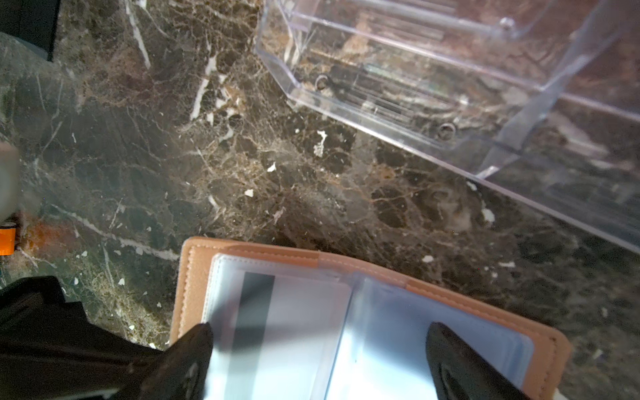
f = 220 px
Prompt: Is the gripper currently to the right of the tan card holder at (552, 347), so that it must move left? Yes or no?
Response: No

